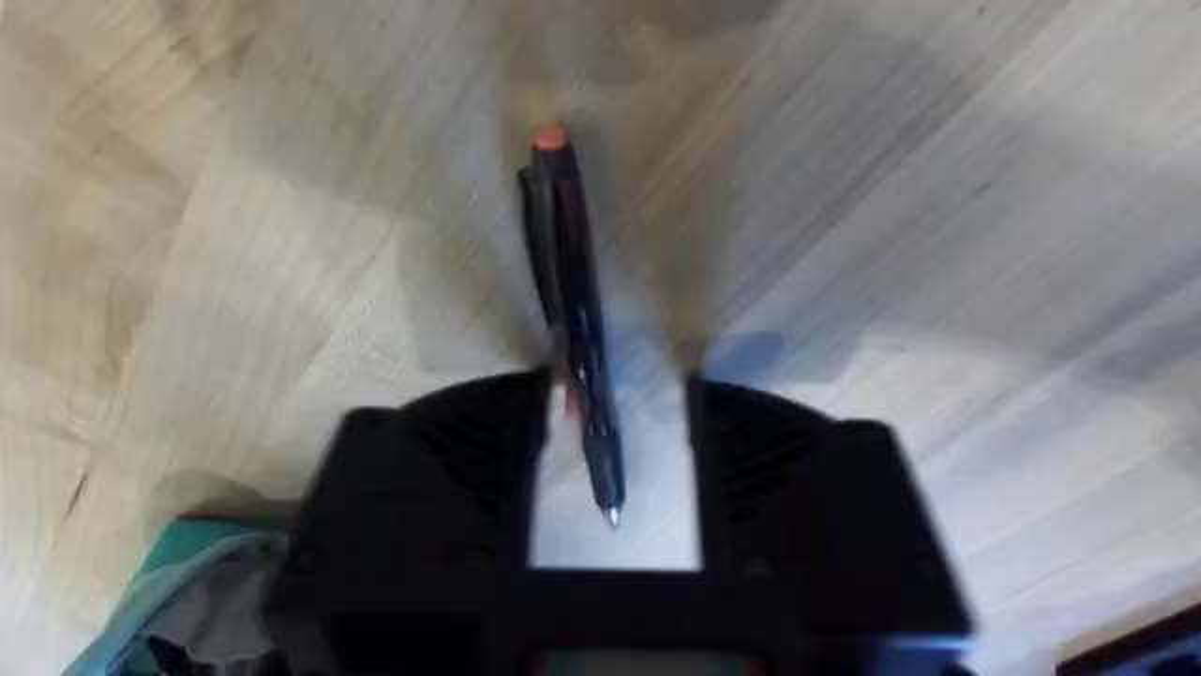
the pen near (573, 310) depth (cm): 18
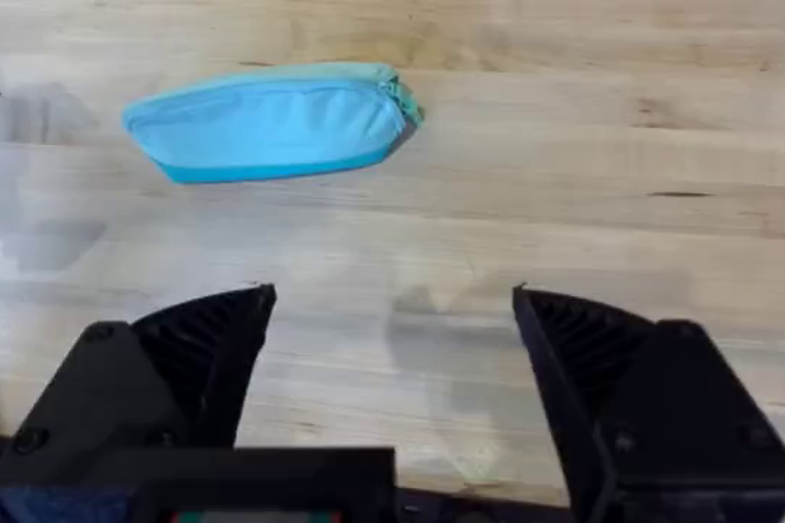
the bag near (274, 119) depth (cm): 44
